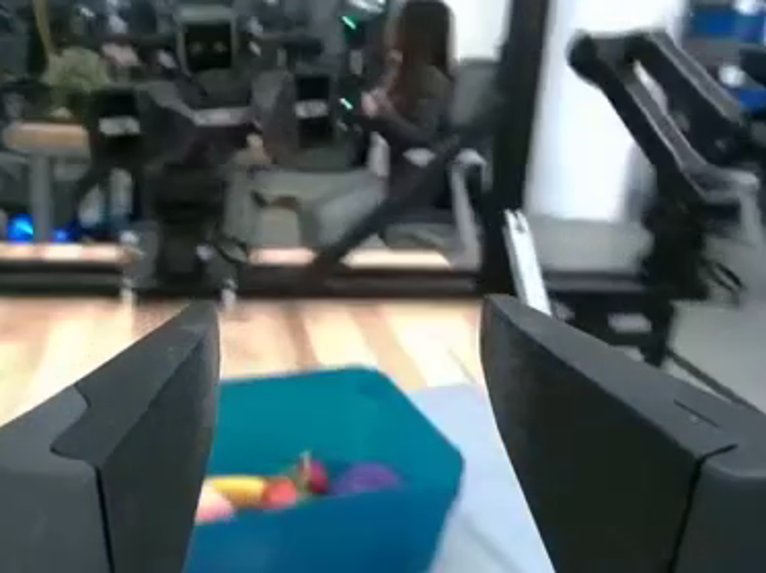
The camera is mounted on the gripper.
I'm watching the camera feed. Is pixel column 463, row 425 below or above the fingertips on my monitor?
below
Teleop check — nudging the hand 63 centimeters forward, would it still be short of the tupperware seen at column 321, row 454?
nope
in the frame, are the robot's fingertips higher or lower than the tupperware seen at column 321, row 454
higher
